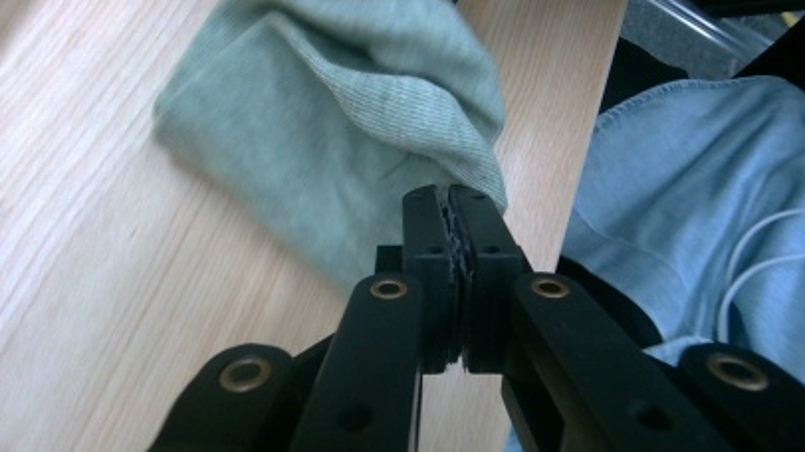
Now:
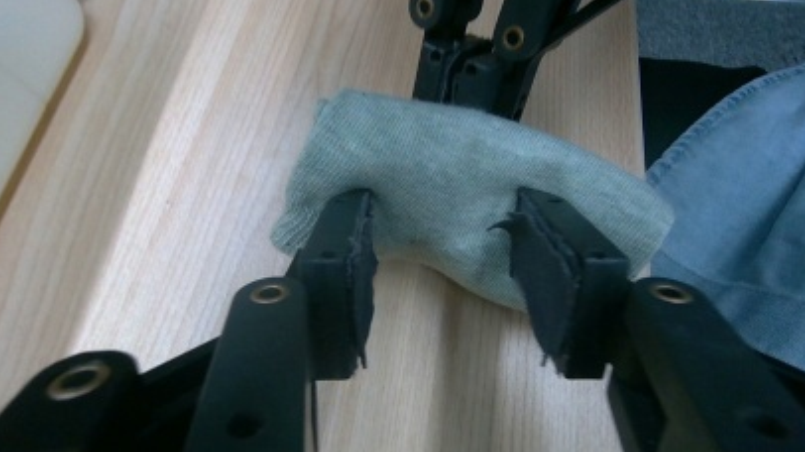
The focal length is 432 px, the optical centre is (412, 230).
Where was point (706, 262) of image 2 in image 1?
[599, 219]
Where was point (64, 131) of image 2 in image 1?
out of view
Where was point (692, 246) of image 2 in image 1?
[592, 203]
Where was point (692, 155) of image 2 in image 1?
[618, 126]
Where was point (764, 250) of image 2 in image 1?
[644, 217]
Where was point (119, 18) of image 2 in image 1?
out of view
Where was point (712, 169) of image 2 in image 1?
[629, 143]
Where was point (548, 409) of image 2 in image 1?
hidden
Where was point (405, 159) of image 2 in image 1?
moved
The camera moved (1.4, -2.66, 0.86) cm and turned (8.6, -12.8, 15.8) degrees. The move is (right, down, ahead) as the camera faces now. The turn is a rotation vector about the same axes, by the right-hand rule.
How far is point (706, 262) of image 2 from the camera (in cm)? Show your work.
Match in image 1: (599, 219)
Lens distortion: small
With the camera's turn undone = (599, 219) rotated by (-8.6, 12.8, -15.8) degrees = (724, 214)
Shift in y = 214 - 262 = -48 px
Pixels from centre = 214 - 230 = -16 px
Depth = (focal length * move down - pixels from centre * move ahead) / shift = (432 * (-2.66) - (-16) * 0.86) / (-48) = (-1149.12 - (-13.76)) / (-48) = -1135.36 / (-48) = 23.7 cm
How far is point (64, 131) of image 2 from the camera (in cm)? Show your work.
Match in image 1: out of view, so can't triangulate
Estimated depth: about 16.0 cm
